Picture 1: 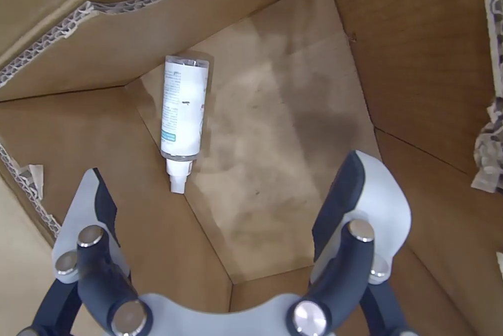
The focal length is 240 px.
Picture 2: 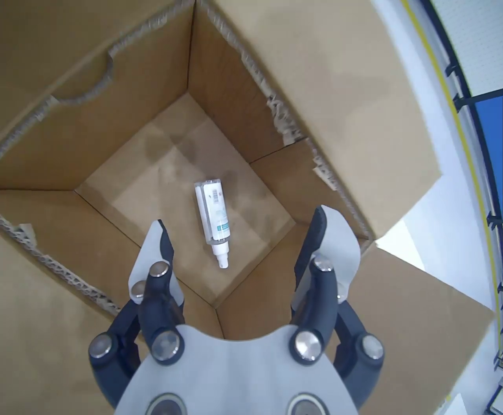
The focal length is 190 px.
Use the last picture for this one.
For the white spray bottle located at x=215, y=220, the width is 0.039 m.
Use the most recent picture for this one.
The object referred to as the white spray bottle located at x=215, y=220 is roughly 0.140 m long.
